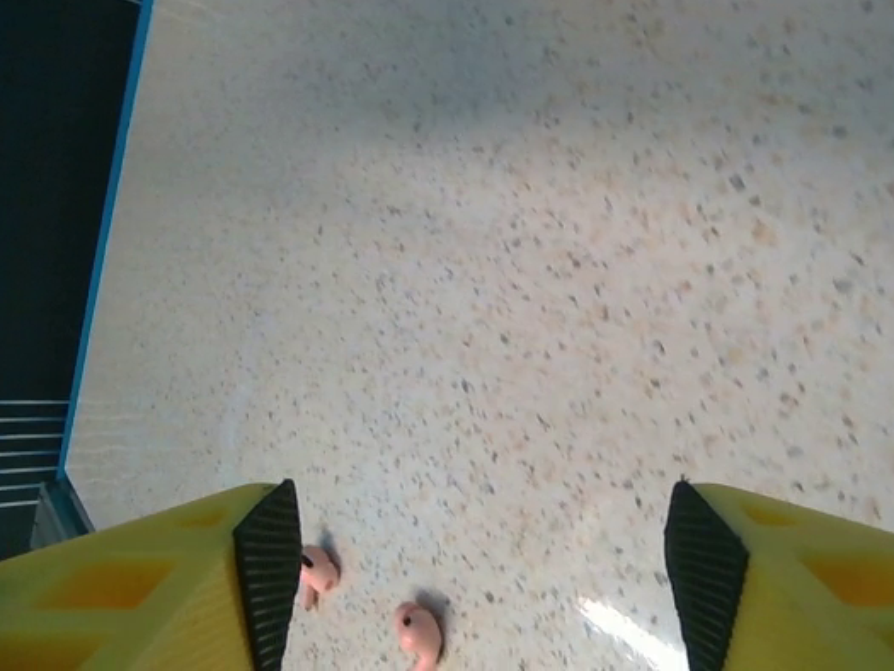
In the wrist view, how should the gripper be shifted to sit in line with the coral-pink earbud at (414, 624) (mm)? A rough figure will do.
23 millimetres left / 151 millimetres down
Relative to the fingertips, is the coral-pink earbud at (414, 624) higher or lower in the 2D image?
lower
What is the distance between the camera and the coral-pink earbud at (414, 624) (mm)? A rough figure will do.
around 242 millimetres
